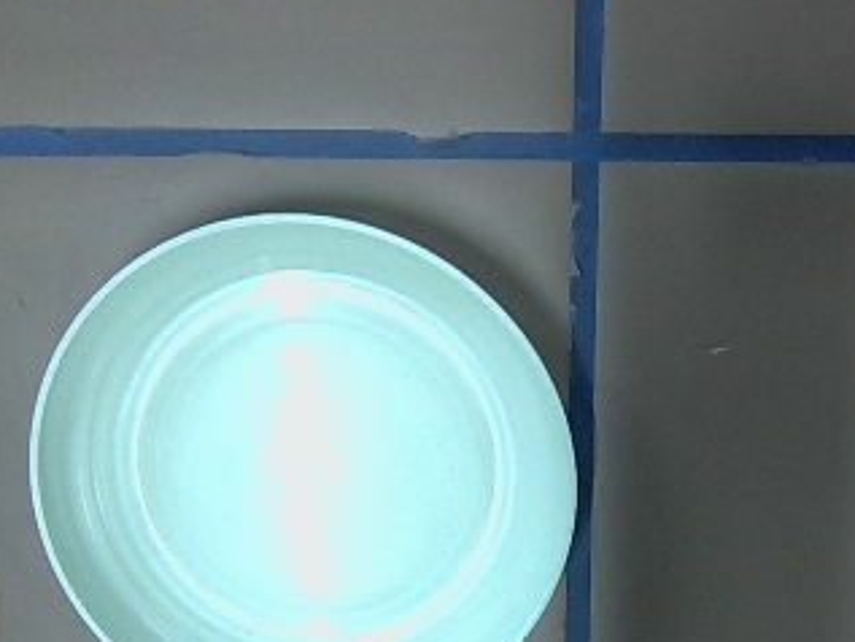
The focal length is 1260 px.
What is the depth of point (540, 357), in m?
0.47
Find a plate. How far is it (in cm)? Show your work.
Pixel: (303, 457)
Opposite edges: (35, 410), (571, 535)
Apparent size = √((571 − 35)² + (535 − 410)²) = 550 px
Actual size ≈ 19.8 cm
Distance = focal length × actual size ÷ apparent size = 1260 × 19.8 ÷ 550 = 45.4 cm
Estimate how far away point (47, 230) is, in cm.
45.6
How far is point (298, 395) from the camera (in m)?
0.47
